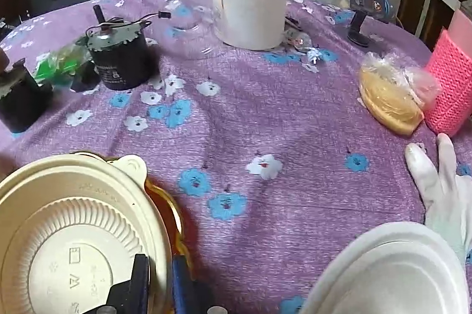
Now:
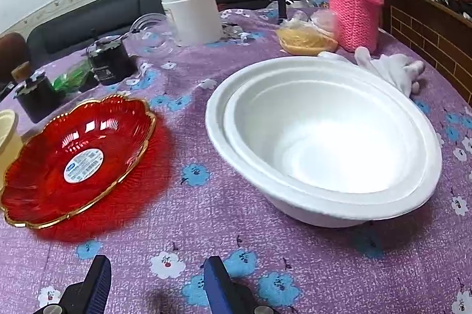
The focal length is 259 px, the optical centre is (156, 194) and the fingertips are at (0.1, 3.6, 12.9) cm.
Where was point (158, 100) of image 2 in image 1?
[192, 179]
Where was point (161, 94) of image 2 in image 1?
[198, 166]
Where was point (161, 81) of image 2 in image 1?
[199, 130]
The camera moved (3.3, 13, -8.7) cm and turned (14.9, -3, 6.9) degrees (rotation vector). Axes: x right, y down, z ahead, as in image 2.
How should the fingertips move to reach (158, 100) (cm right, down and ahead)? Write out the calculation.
In image 1: (192, 179)
Lens distortion: small
With the camera's turn undone = (192, 179) rotated by (-14.9, 3, -6.9) degrees = (209, 242)
Disparity in y = 242 - 100 = 142 px
Pixels from centre = 242 - 194 = 48 px
Depth = (focal length * move down - pixels from centre * move ahead) / disparity = (259 * 13 - 48 * (-8.7)) / 142 = (3367 - (-417.6)) / 142 = 3784.6 / 142 = 26.7 cm
Right of the camera ~ 0.2 cm
Down from the camera ~ -10.1 cm
From the fingertips = (right, down, depth) - fingertips = (0.2, -10.1, 26.7) - (0.1, 3.6, 12.9) = (0.1, -13.7, 13.8) cm
If I closed now, would that point be between the fingertips? no
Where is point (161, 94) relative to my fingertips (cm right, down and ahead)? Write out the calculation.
In image 1: (198, 166)
Lens distortion: small
With the camera's turn undone = (198, 166) rotated by (-14.9, 3, -6.9) degrees = (213, 228)
Disparity in y = 228 - 94 = 134 px
Pixels from centre = 228 - 194 = 34 px
Depth = (focal length * move down - pixels from centre * move ahead) / disparity = (259 * 13 - 34 * (-8.7)) / 134 = (3367 - (-295.8)) / 134 = 3662.8 / 134 = 27.3 cm
Right of the camera ~ 0.6 cm
Down from the camera ~ -11.2 cm
From the fingertips = (right, down, depth) - fingertips = (0.6, -11.2, 27.3) - (0.1, 3.6, 12.9) = (0.5, -14.8, 14.4) cm
If I closed now, would that point be between the fingertips? no
